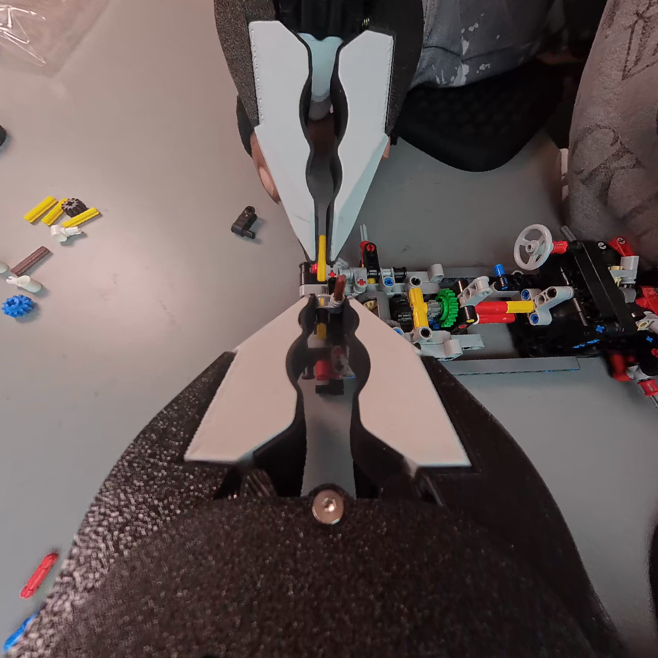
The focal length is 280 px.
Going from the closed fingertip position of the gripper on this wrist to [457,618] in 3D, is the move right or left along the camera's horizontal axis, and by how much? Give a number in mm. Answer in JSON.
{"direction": "right", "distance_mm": 18}

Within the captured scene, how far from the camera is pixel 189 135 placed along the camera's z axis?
9.19 inches

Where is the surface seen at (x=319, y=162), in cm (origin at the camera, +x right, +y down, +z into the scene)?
(-0.8, -14.0, 23.1)

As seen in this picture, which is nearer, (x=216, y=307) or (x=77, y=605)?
(x=77, y=605)

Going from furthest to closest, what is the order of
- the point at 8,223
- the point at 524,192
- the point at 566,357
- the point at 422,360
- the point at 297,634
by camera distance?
the point at 524,192 → the point at 8,223 → the point at 566,357 → the point at 422,360 → the point at 297,634

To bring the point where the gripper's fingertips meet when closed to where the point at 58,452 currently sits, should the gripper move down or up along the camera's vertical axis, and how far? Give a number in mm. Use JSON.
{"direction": "down", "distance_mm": 78}

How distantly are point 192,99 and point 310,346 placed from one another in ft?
0.873

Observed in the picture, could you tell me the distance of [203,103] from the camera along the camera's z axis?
249mm

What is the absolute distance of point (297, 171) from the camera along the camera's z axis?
0.129 metres

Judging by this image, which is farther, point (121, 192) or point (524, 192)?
point (524, 192)

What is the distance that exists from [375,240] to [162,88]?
248 mm

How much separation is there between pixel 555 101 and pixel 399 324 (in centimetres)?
29.6

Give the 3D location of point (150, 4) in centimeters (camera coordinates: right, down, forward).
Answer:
(-19.5, -35.5, 30.2)

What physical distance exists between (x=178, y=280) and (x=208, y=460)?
153 millimetres

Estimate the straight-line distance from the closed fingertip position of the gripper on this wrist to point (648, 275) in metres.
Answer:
0.207

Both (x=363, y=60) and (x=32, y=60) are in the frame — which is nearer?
(x=363, y=60)

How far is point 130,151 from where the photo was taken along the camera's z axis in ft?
0.729

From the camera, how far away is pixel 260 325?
6.91 inches

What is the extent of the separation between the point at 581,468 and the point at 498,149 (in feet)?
0.779

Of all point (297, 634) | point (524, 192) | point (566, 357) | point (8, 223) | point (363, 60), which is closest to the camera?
point (297, 634)

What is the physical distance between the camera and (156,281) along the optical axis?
0.597 feet

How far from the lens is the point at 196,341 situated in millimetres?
169

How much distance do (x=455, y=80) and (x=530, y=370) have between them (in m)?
0.254

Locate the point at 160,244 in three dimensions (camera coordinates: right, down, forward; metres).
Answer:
(-0.118, -0.059, 0.193)

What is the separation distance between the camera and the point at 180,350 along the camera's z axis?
6.54 inches

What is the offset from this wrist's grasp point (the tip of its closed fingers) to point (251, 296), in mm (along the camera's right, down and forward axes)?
(-52, -7, 30)

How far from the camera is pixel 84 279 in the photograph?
179 mm
